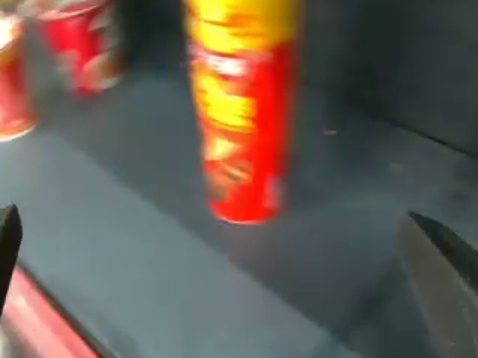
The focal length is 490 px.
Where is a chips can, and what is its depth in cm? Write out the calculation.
Location: (71, 3)
Edge pixels: (53, 49), (115, 13)
Apparent span = √((115 − 53)² + (49 − 13)²) = 72 px
Actual span ≈ 7.7 cm
Depth = focal length × actual span / apparent span = 490 × 7.7 / 72 = 52.4 cm
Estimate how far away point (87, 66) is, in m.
0.539
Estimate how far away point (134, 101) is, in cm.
53.5
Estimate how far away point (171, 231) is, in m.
0.423
